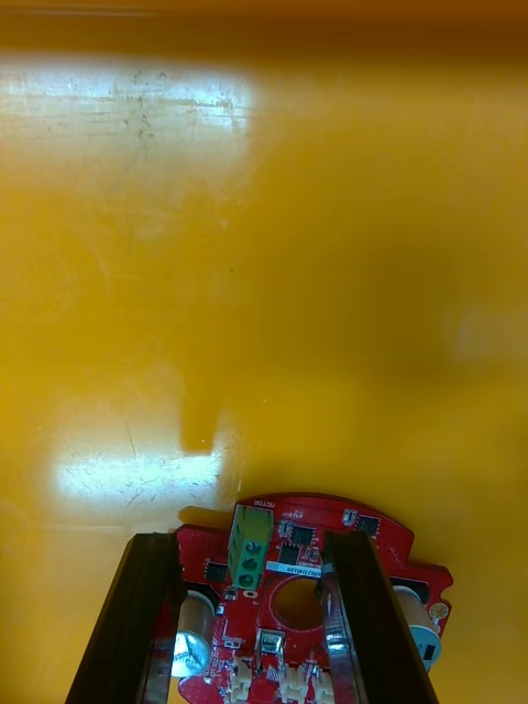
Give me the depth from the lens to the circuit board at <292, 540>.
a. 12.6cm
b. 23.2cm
a. 12.6cm
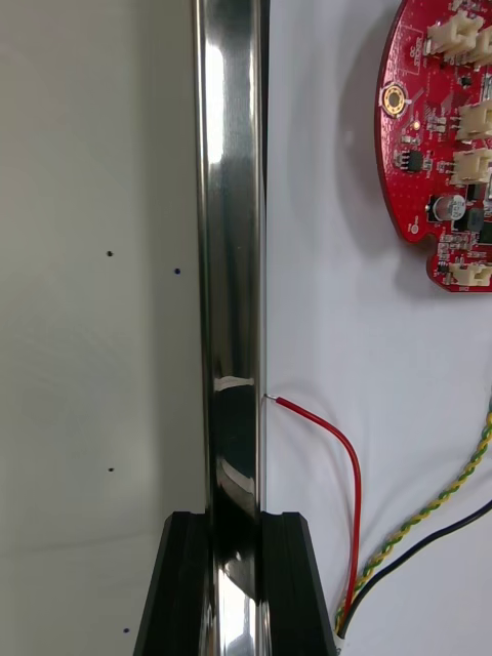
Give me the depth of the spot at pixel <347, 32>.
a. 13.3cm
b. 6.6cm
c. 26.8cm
a. 13.3cm
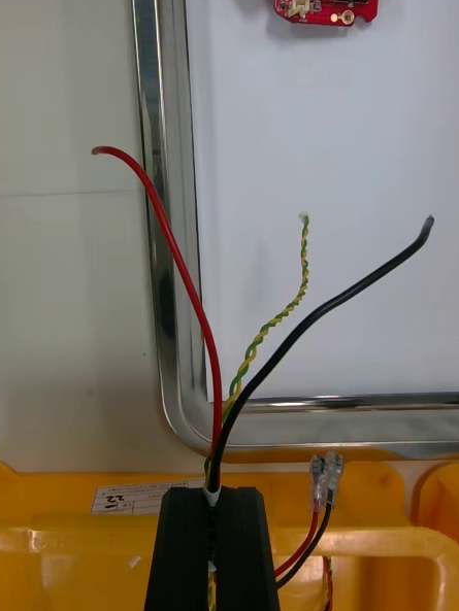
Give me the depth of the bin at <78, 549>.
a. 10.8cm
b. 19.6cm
b. 19.6cm
